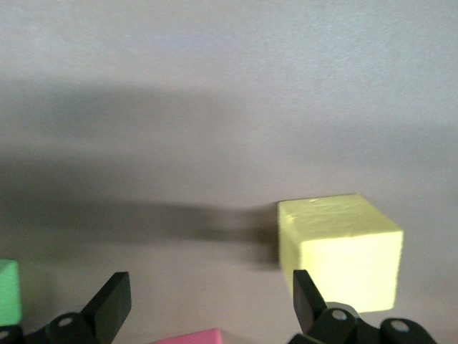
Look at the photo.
[request] Which half of the photo would you search to find the green block near (13,292), left or right?
A. right
B. left
[reply] B
[request] From the camera's view, to catch the yellow-green block near (338,238) before it topples sideways into the green block near (13,292), put the support on its right or left side?
A. left
B. right
[reply] A
[request] In OpenGL-style texture coordinates with v = 0 at the bottom of the image, which has the smaller v, the green block near (13,292) or the yellow-green block near (338,238)?
A. the green block
B. the yellow-green block
[reply] A
[request] If rows were numbered upward starting from the bottom edge, which of the yellow-green block near (338,238) or the green block near (13,292) would be in a lower-numbered row?
A. the yellow-green block
B. the green block
[reply] B
